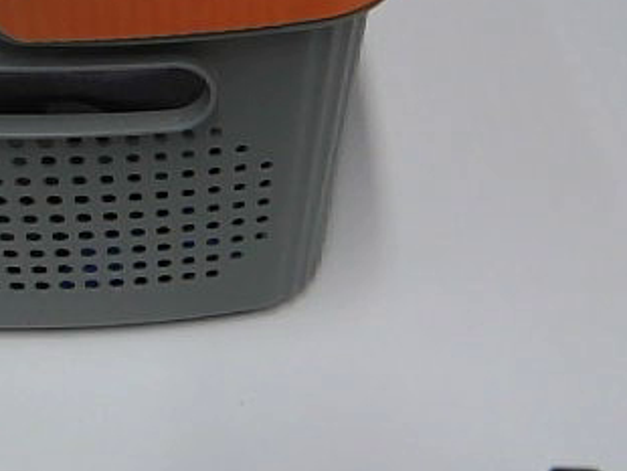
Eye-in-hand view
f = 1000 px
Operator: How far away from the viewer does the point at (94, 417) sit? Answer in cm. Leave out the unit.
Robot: 42
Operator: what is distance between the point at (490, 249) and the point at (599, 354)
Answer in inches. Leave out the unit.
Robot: 3
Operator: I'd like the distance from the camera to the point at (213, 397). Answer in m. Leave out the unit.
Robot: 0.43
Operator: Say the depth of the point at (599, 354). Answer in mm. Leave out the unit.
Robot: 467
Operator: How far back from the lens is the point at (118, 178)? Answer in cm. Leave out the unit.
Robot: 38
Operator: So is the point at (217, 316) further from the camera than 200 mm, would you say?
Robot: Yep.
